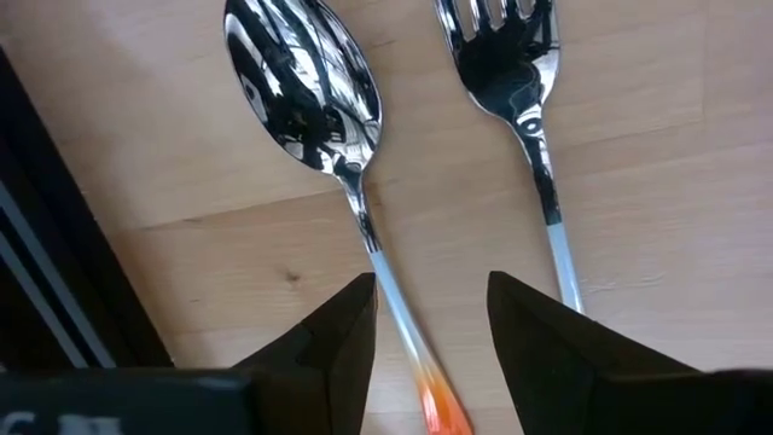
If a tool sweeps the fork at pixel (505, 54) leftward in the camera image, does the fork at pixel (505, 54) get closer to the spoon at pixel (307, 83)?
yes

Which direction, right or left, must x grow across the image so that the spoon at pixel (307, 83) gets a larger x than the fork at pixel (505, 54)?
left

